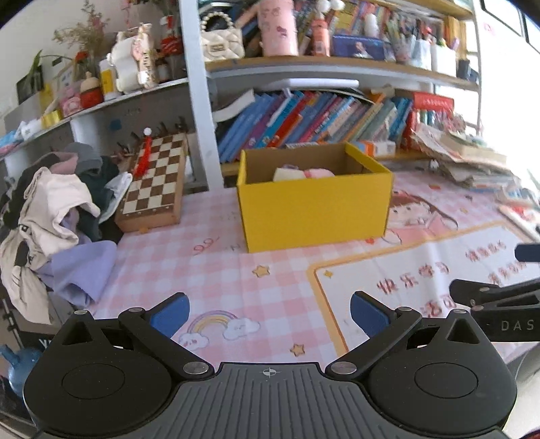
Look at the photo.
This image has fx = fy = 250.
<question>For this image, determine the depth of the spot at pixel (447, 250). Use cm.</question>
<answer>It's roughly 36.0 centimetres from the lens.</answer>
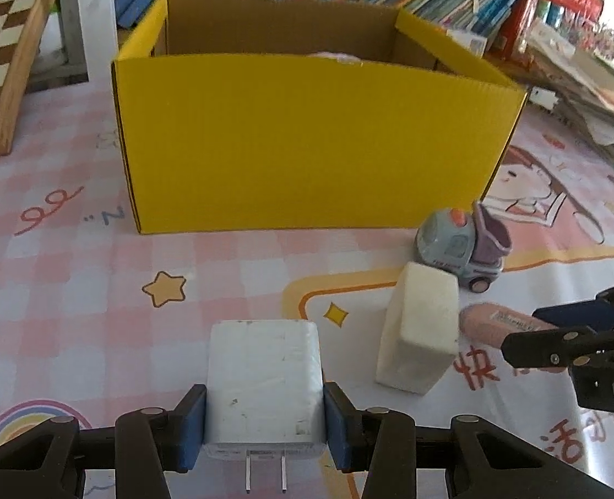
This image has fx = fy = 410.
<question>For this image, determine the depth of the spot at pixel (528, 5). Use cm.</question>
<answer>It's roughly 54.5 centimetres from the lens.</answer>
